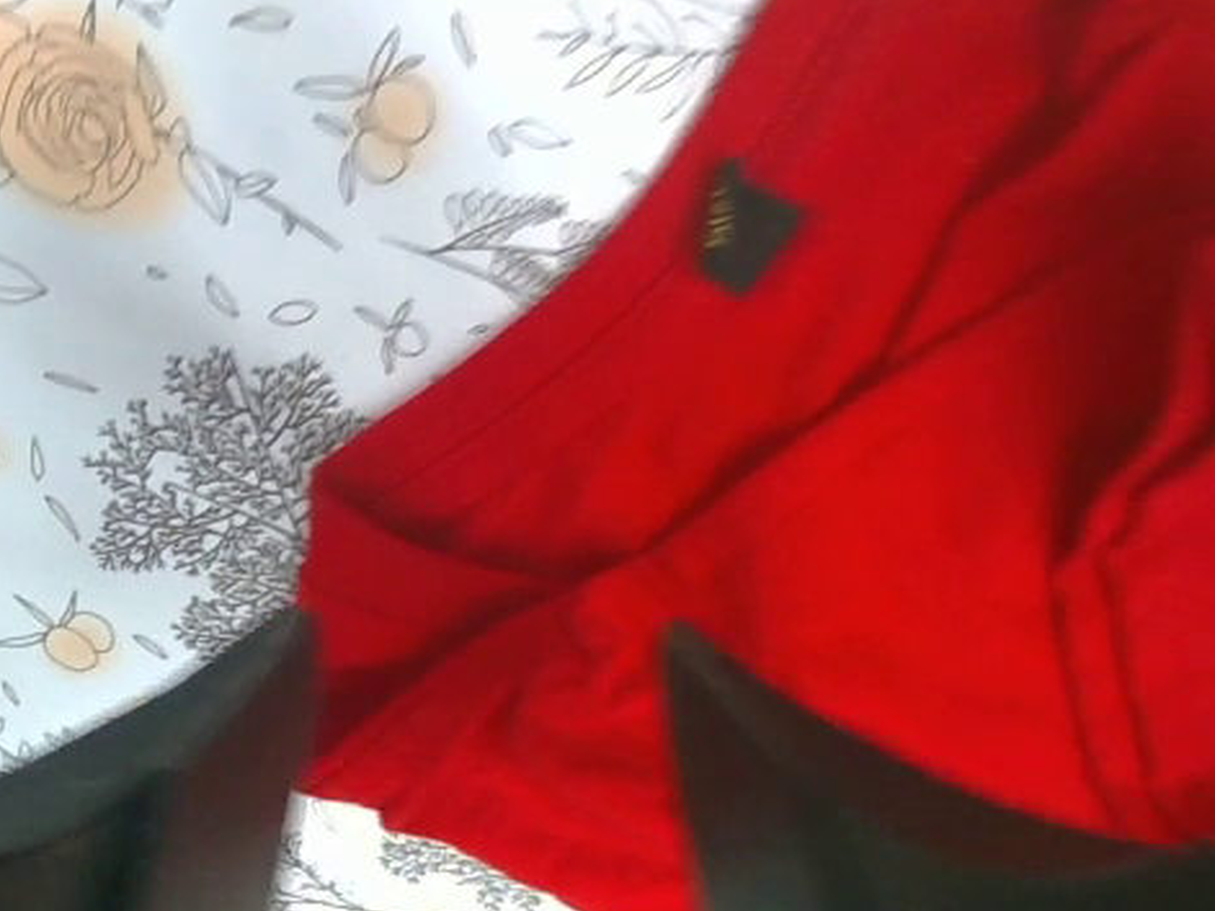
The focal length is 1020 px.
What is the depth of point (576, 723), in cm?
19.9
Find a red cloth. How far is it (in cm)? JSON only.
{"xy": [986, 481], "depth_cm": 17.9}
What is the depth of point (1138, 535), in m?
0.179
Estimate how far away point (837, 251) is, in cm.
16.5
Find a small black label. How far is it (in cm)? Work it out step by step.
Location: (751, 223)
Endpoints: (704, 272), (764, 191)
Size in the image = sqrt((764 - 704)**2 + (272 - 191)**2) = 101 px
True size ~ 1.5 cm
Depth = focal length * true size / size in the image = 1020 * 1.5 / 101 = 15.1 cm
